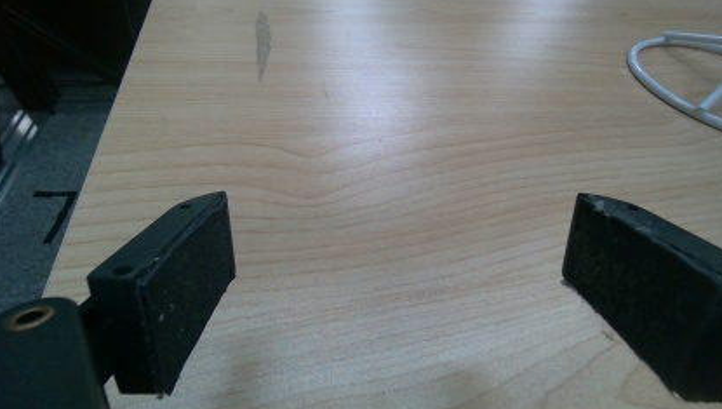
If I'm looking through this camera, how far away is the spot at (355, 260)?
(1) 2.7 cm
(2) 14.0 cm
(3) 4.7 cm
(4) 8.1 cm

(2)

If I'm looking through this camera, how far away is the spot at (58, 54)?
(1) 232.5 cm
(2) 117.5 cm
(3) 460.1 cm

(2)

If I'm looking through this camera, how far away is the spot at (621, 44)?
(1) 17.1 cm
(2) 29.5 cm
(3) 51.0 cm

(2)

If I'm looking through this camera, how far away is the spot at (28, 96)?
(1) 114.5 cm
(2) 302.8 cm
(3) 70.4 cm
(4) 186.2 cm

(1)

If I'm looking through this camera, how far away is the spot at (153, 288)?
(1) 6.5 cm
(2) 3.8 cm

(1)

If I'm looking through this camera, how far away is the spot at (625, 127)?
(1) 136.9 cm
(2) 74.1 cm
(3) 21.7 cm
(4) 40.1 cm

(3)

